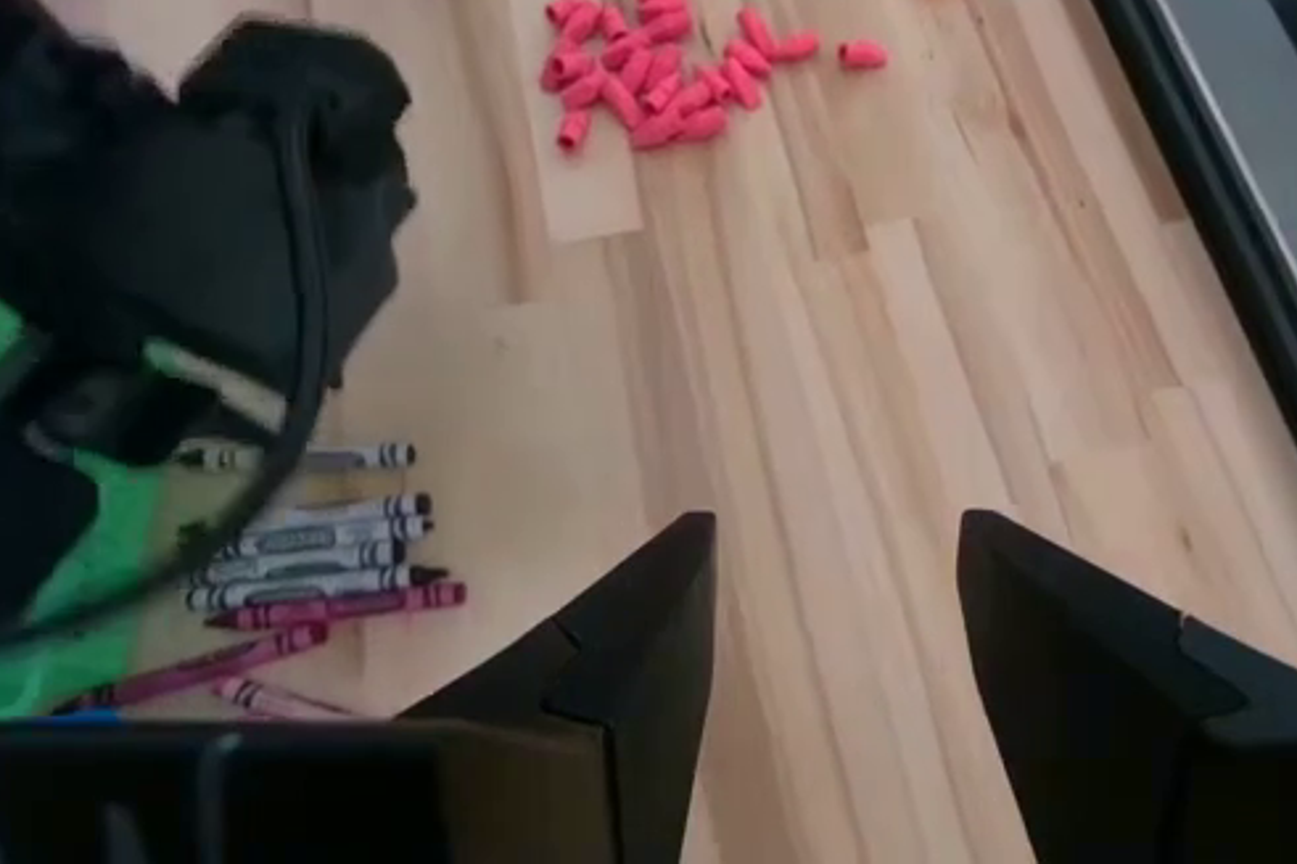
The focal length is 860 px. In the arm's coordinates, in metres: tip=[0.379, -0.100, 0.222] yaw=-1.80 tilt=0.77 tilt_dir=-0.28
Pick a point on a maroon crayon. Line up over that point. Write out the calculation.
Maroon crayon: at (439, 595)
Spot straight below the gripper: (760, 686)
Offset right in the image ≈ -0.119 m
Offset up in the image ≈ 0.031 m
Image right, in the arm's axes = (cos(yaw), sin(yaw)) = (cos(-1.80), sin(-1.80)) = (-0.227, -0.974)
Image up, in the arm's axes = (-sin(yaw), cos(yaw)) = (0.974, -0.227)
Move = offset right × image right + offset up × image up = -0.119 × (-0.227, -0.974) + 0.031 × (0.974, -0.227) = (0.057, 0.109) m
Target = tip + move = (0.379, -0.100) + (0.057, 0.109) = (0.436, 0.009) m
Distance to move = √(0.057² + 0.109²) = 0.123 m
Lined up before moving (within 0.02 m)? 0.123 ≥ 0.02, so no
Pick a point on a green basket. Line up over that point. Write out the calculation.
Green basket: at (35, 683)
Spot straight below the gripper: (760, 686)
Offset right in the image ≈ -0.217 m
Offset up in the image ≈ -0.007 m
Image right, in the arm's axes = (cos(yaw), sin(yaw)) = (cos(-1.80), sin(-1.80)) = (-0.227, -0.974)
Image up, in the arm's axes = (-sin(yaw), cos(yaw)) = (0.974, -0.227)
Move = offset right × image right + offset up × image up = -0.217 × (-0.227, -0.974) + (-0.007) × (0.974, -0.227) = (0.042, 0.213) m
Target = tip + move = (0.379, -0.100) + (0.042, 0.213) = (0.421, 0.113) m
Distance to move = √(0.042² + 0.213²) = 0.217 m
Lined up before moving (within 0.02 m)? 0.217 ≥ 0.02, so no
